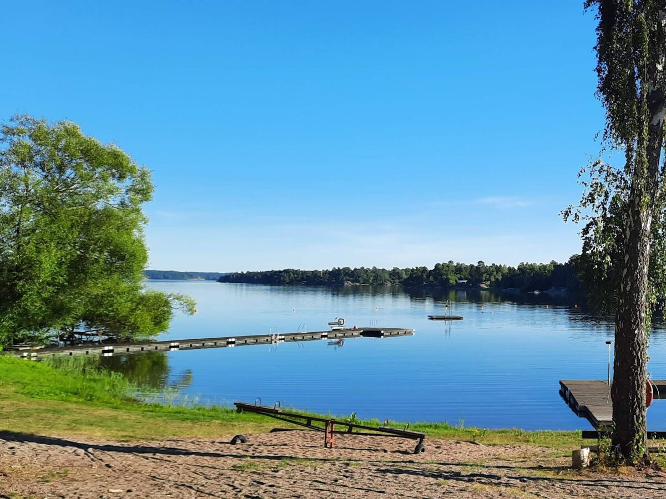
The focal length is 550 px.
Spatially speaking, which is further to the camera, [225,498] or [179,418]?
[179,418]

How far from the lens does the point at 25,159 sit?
1266 inches

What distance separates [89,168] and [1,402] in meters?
21.8

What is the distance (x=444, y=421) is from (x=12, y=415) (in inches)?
613

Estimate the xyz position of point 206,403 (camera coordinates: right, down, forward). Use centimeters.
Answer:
(-551, 674, 2383)

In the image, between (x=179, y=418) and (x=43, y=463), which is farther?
(x=179, y=418)

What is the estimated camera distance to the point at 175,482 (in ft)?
28.4

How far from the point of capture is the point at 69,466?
9.38 meters

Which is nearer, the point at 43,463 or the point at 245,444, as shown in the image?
the point at 43,463

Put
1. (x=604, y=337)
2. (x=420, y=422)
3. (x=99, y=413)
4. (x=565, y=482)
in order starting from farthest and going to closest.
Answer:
(x=604, y=337)
(x=420, y=422)
(x=99, y=413)
(x=565, y=482)

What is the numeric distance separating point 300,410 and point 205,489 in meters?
14.2

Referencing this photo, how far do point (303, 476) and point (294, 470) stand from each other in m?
0.49

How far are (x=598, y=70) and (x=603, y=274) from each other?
4.44 metres

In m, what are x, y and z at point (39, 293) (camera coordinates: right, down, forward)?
(-16.49, 2.48, 30.70)

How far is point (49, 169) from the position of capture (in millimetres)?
33156

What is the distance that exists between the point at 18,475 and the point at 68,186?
2877cm

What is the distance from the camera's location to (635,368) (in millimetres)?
10578

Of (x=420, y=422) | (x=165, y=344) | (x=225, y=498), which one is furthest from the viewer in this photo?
(x=165, y=344)

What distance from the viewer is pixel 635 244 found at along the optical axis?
35.6ft

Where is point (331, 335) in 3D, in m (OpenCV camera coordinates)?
(-0.15, 9.37, 59.31)

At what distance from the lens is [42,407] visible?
50.7ft

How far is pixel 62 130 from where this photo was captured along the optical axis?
33375 mm

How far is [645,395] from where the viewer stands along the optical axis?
35.2ft
